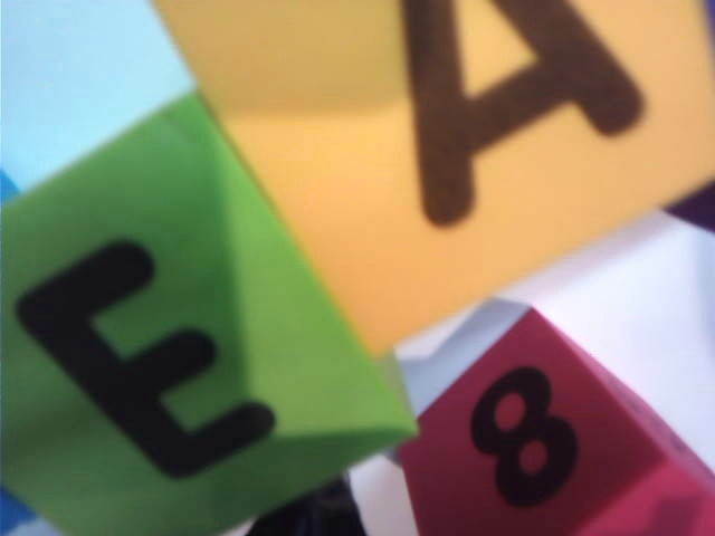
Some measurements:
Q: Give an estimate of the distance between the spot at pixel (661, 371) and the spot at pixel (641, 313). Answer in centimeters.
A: Roughly 2.1 cm.
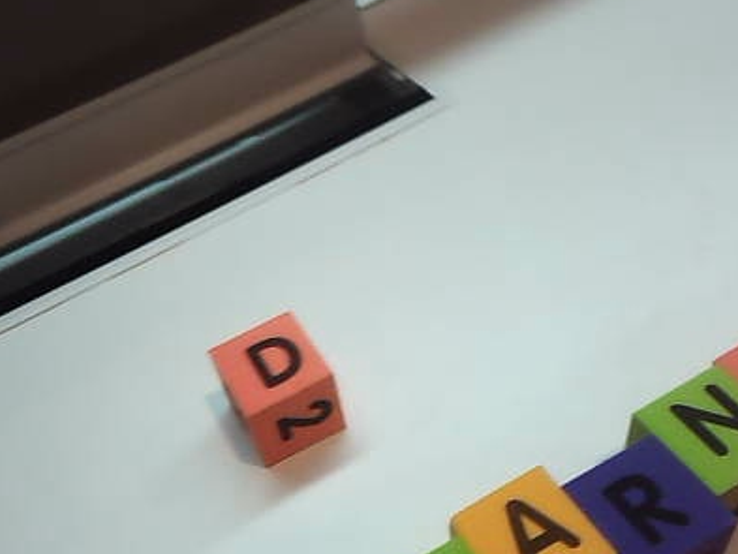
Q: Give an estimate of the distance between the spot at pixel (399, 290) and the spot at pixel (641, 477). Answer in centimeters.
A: Roughly 20.2 cm.
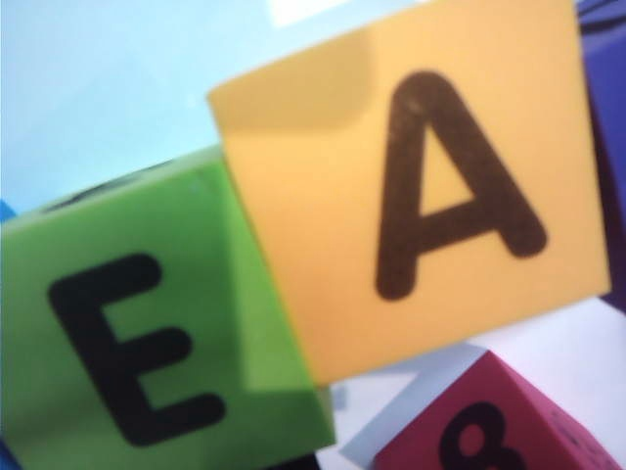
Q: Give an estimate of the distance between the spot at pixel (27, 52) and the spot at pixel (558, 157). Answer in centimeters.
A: Roughly 10.9 cm.
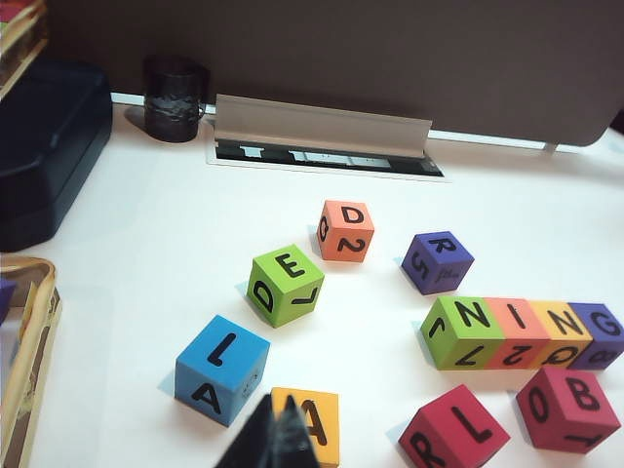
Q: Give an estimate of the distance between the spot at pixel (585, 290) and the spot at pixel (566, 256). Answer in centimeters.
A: Roughly 6.7 cm.
